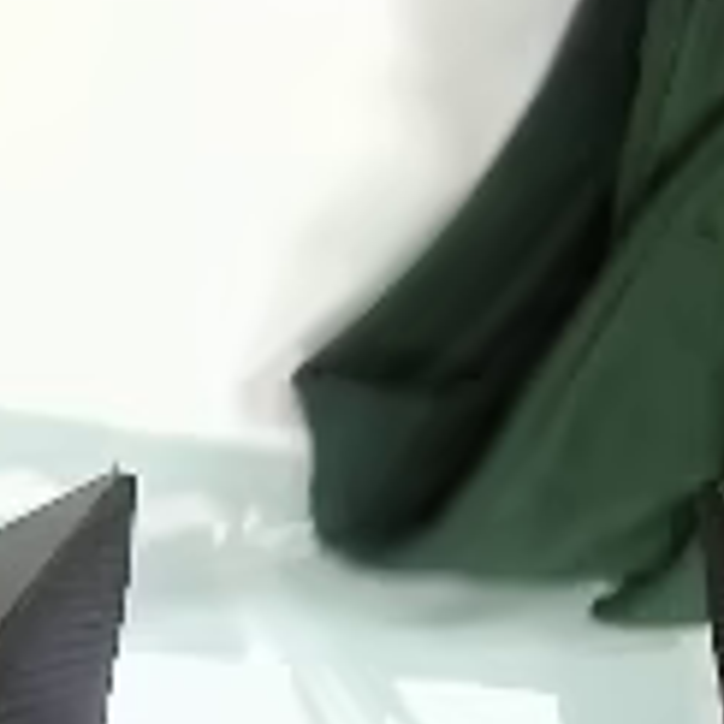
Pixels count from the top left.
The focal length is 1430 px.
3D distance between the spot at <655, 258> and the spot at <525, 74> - 5.1 centimetres
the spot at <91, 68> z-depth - 23.2 centimetres
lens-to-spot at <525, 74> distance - 27.0 centimetres
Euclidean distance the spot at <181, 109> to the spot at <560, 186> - 8.0 centimetres
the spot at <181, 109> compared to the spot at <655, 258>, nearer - the spot at <181, 109>
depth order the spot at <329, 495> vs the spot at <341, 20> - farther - the spot at <329, 495>
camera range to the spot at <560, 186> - 28.0 centimetres
